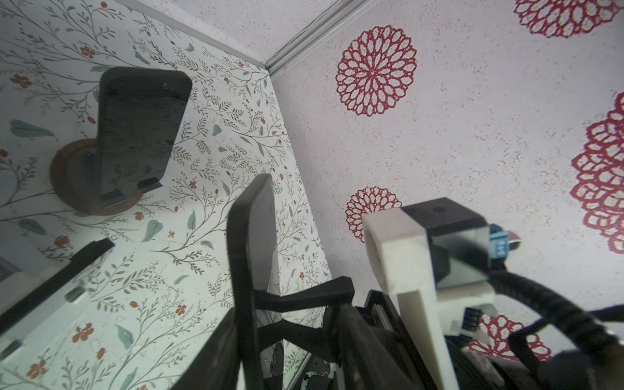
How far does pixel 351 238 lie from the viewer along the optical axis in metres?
0.695

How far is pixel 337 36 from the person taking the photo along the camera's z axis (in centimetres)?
61.6

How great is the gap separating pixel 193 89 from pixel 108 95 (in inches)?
12.35

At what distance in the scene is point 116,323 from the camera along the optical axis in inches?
10.05

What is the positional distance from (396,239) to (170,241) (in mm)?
330

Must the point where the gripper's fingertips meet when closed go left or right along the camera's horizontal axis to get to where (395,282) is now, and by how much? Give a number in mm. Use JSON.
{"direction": "right", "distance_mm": 46}

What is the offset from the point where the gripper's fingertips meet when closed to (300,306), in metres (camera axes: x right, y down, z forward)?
(0.006, 0.029, 0.070)

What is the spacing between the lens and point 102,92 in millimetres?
151

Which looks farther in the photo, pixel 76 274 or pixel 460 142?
pixel 460 142

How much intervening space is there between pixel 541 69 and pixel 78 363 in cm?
83.6

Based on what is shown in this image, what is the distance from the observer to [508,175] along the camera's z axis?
0.479m

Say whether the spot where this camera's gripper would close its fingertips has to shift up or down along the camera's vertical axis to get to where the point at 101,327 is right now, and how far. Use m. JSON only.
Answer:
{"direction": "down", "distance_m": 0.090}

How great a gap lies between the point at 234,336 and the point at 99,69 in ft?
1.324

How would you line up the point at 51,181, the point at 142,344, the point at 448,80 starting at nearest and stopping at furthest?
the point at 51,181
the point at 142,344
the point at 448,80

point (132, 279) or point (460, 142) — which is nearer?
point (132, 279)

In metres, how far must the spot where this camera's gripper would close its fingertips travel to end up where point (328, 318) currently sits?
0.094

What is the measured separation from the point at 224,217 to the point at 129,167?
0.671 feet

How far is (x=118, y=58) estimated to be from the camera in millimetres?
333

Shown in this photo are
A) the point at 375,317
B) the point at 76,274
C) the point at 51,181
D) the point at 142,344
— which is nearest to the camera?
the point at 76,274

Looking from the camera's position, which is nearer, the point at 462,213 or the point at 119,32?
the point at 462,213

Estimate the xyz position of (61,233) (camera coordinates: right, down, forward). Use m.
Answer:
(-0.253, 0.042, 0.238)

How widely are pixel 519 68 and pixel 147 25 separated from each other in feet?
2.366

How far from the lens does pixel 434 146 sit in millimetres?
541

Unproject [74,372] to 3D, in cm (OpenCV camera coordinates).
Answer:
(-22.2, 17.2, 22.1)

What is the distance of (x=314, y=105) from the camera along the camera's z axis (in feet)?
2.265

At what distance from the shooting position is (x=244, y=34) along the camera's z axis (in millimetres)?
576

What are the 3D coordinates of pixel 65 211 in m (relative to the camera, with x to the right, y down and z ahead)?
(-0.256, 0.019, 0.244)
